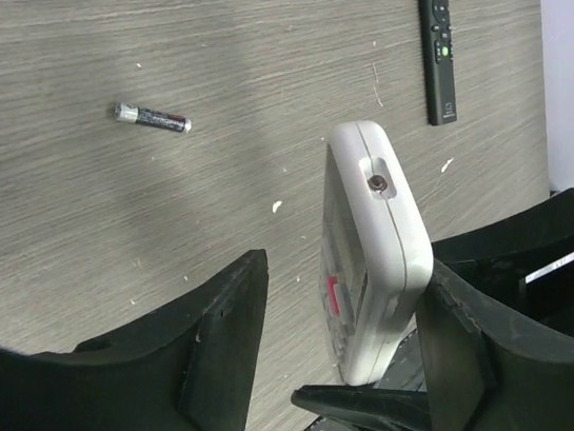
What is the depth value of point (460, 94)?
The camera sees point (460, 94) at a depth of 483mm.
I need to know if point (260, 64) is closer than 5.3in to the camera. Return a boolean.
false
